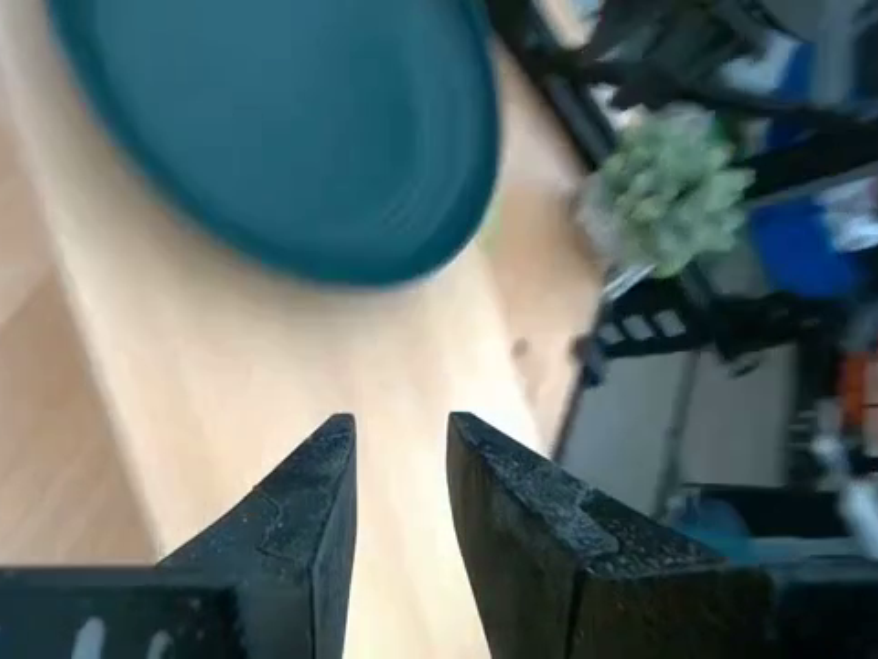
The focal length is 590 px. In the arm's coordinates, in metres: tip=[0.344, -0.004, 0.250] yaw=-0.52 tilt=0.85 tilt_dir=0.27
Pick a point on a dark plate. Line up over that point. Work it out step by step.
Dark plate: at (299, 110)
Going straight down, the gripper lands at: (173, 450)
Error right in the image ≈ 0.034 m
Error up in the image ≈ 0.129 m
Image right, in the arm's axes = (cos(yaw), sin(yaw)) = (cos(-0.52), sin(-0.52)) = (0.868, -0.497)
Image up, in the arm's axes = (-sin(yaw), cos(yaw)) = (0.497, 0.868)
Move = error right × image right + error up × image up = 0.034 × (0.868, -0.497) + 0.129 × (0.497, 0.868) = (0.094, 0.095) m
Target = tip + move = (0.344, -0.004) + (0.094, 0.095) = (0.438, 0.091) m
Distance to move = √(0.094² + 0.095²) = 0.134 m
Lined up before moving (within 0.02 m)? 0.134 ≥ 0.02, so no
